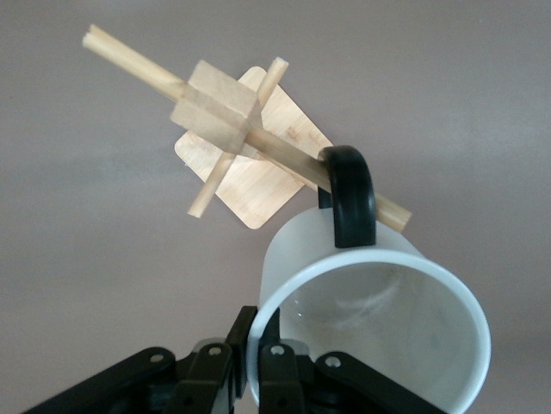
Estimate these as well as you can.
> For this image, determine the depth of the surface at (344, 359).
4.4 in, roughly.
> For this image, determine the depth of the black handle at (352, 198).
4.8 in, roughly.
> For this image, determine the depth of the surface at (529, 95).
18.2 in, roughly.
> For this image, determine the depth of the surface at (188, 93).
5.3 in, roughly.
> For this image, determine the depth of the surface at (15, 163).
17.9 in, roughly.
